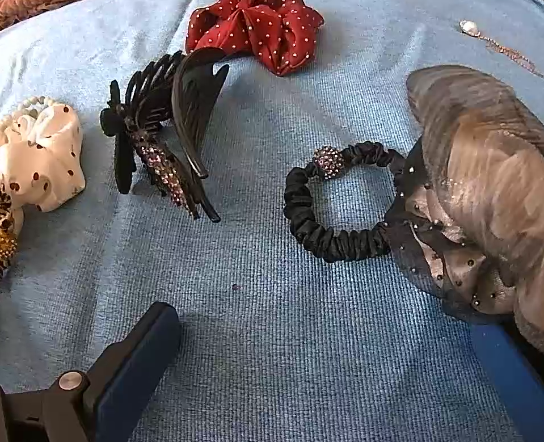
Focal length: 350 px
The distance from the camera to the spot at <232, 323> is 114 millimeters.
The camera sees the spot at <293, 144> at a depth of 159 millimeters.
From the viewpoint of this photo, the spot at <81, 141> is 168 millimeters away.
